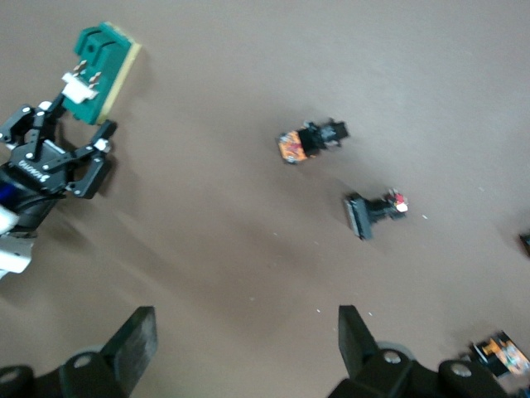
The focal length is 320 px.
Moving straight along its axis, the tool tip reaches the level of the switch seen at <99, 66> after 23.3 centimetres.
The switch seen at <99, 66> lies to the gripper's left.
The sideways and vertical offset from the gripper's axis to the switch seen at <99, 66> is 18.3 centimetres left and 19.1 centimetres up.
